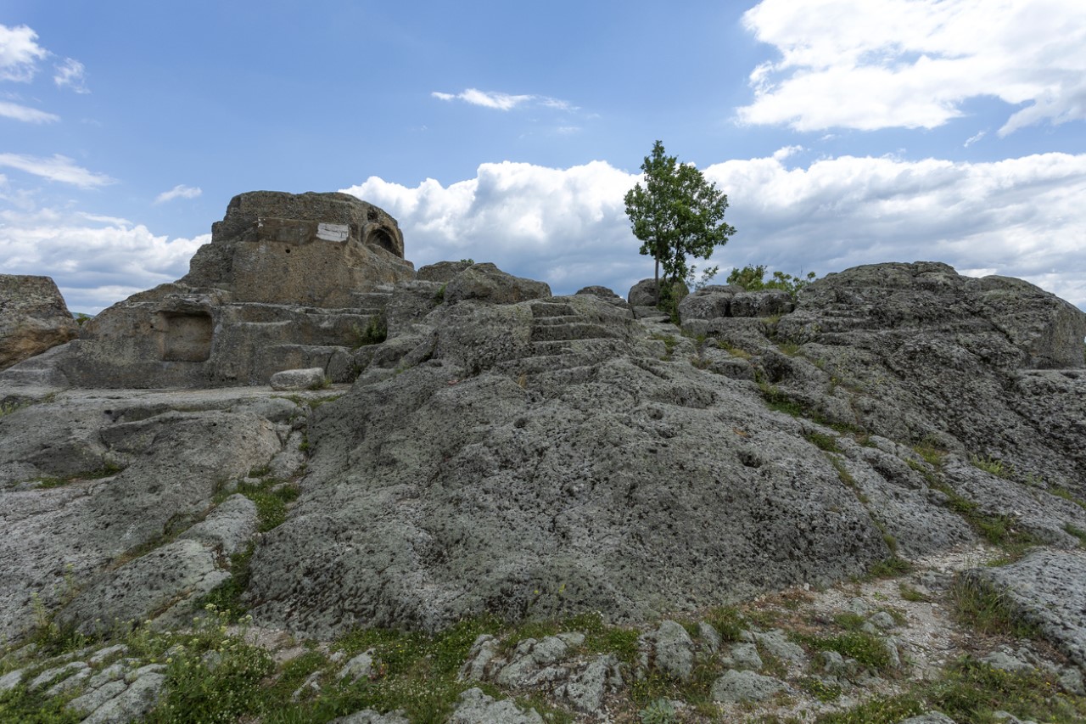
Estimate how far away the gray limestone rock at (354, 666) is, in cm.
440.2
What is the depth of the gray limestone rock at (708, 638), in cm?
450.4
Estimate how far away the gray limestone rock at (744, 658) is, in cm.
430.9
